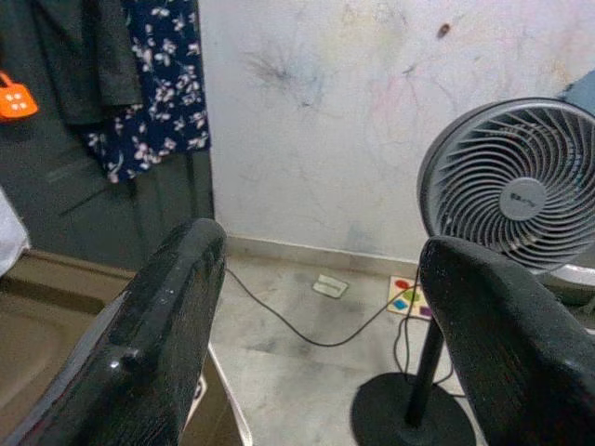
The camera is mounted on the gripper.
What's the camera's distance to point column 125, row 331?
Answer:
~2.3 inches
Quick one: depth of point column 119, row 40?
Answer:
~26.0 inches
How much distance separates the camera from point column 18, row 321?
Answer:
~9.8 inches
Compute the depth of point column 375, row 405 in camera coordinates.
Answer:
~36.4 inches
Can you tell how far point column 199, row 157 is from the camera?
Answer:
~50.6 inches
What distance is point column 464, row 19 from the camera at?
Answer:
~40.4 inches
